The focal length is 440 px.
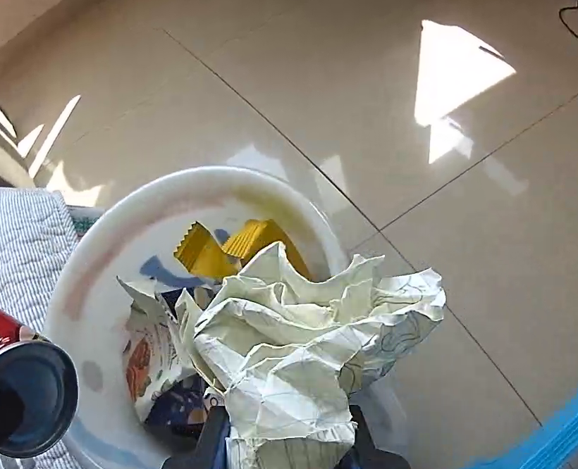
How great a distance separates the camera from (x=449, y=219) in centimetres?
55.2

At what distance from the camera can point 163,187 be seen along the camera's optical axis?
261 mm

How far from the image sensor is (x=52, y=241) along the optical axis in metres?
0.356

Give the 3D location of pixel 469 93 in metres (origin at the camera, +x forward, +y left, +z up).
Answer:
(0.663, -0.298, 0.248)

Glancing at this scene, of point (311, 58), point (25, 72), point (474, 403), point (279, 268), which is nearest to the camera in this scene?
point (279, 268)

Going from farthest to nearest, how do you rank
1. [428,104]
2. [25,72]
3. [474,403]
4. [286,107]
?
[25,72] > [286,107] > [428,104] > [474,403]

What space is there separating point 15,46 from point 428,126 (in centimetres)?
141.3

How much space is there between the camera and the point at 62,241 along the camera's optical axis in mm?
362

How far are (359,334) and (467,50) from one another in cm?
78.3

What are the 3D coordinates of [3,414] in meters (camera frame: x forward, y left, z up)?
(0.126, 0.108, -0.062)

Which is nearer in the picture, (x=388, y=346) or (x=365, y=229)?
(x=388, y=346)

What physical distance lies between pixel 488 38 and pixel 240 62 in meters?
0.494

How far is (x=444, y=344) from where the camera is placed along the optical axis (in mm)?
470

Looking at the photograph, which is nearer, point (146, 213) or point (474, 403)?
point (146, 213)

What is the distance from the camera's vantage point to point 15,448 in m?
0.133

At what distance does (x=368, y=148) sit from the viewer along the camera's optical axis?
25.32 inches

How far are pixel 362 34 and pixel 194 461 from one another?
2.839ft

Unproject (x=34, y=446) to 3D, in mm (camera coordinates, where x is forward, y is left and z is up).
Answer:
(140, 106, -82)

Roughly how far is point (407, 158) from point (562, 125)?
0.919 ft

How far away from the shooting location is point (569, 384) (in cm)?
40.8

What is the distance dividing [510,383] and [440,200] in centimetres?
26.0

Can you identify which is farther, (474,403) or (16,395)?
(474,403)

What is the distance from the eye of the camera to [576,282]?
0.467 metres
